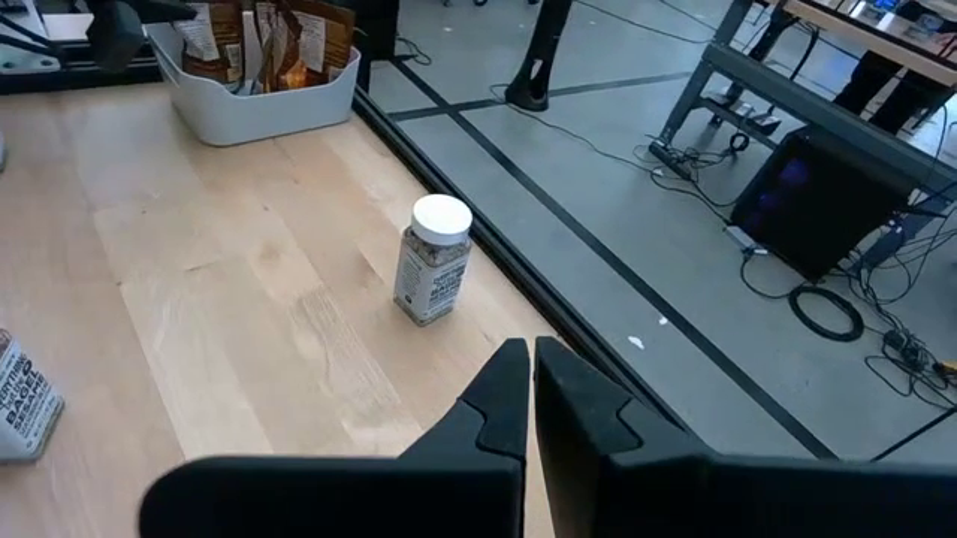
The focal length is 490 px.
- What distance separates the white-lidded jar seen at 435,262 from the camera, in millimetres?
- The camera is 365 millimetres from the white-lidded jar seen at 435,262.
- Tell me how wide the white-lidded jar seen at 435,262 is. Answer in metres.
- Close to 0.052 metres.
